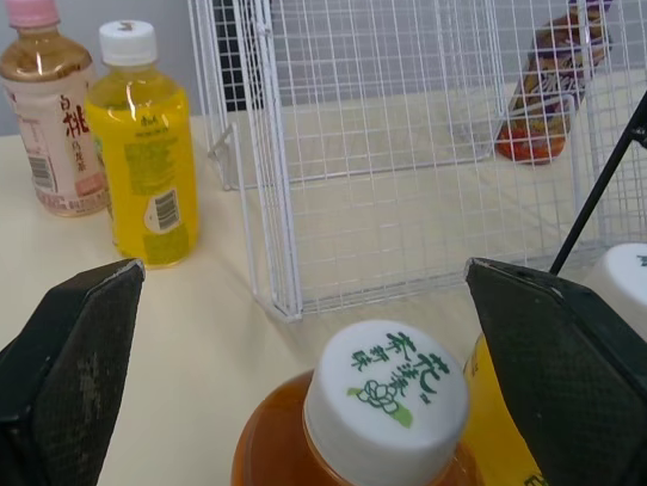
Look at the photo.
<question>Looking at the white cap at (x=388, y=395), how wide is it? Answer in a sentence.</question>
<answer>Side to side, the width of the white cap at (x=388, y=395) is about 2.8 centimetres.</answer>
